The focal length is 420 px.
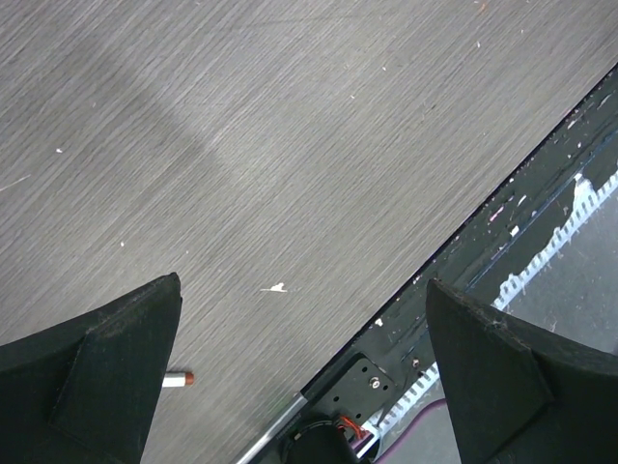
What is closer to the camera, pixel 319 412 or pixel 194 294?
pixel 194 294

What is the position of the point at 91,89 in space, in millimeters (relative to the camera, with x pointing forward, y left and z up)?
(259, 136, 89)

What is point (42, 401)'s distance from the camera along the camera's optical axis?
7.6 centimetres

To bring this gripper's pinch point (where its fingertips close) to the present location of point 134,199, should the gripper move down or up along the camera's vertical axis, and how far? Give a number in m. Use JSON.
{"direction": "up", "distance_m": 0.041}

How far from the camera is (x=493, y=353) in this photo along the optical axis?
89 mm

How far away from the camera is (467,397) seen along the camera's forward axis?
10.5 centimetres

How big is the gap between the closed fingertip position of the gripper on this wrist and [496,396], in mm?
76

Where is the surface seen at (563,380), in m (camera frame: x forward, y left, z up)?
(0.064, -0.040, -0.023)

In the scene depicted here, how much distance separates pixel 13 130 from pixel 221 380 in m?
0.244

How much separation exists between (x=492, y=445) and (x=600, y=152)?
47.6 centimetres

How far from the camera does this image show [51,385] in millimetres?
78

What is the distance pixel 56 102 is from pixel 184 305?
16.6 cm

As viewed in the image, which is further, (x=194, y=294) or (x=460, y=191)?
(x=460, y=191)

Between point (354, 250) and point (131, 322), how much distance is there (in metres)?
0.277

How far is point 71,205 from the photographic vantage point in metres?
0.275

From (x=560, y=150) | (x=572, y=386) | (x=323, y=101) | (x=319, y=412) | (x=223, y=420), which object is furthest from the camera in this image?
(x=560, y=150)

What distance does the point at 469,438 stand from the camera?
0.105 metres

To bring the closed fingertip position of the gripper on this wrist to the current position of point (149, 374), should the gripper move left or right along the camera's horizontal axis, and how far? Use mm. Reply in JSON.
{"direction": "left", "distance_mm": 45}

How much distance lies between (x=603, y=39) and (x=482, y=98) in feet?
0.512

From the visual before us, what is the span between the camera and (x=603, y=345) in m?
0.581

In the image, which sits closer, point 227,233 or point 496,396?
point 496,396

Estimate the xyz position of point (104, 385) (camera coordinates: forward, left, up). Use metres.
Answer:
(0.097, 0.048, -0.036)

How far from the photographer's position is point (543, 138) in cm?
41.9

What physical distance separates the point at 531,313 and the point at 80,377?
0.518m

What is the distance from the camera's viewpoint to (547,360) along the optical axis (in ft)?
0.235

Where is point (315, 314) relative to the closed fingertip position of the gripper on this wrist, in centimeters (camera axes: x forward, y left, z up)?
(22.9, -0.8, -5.6)

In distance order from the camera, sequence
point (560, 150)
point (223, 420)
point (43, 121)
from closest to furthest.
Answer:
point (43, 121)
point (223, 420)
point (560, 150)
